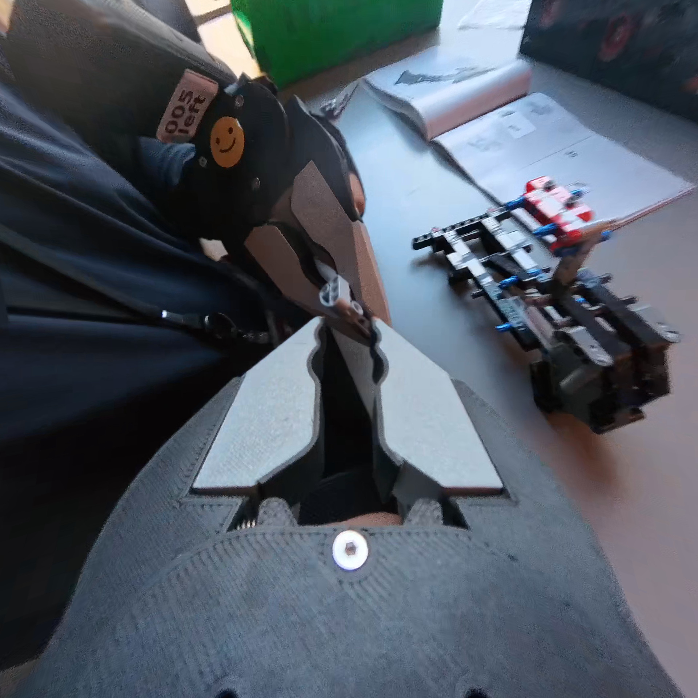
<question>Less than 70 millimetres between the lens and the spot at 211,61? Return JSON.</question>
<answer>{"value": false}</answer>
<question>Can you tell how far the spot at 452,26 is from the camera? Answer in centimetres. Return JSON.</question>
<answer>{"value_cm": 43.7}</answer>
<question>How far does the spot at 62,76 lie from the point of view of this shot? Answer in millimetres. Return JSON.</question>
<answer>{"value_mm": 99}</answer>
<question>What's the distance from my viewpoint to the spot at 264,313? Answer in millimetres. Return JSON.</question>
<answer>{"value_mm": 339}</answer>
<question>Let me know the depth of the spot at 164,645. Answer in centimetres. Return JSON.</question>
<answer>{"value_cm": 4.0}</answer>
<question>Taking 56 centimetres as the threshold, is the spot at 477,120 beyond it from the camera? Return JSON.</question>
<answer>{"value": false}</answer>
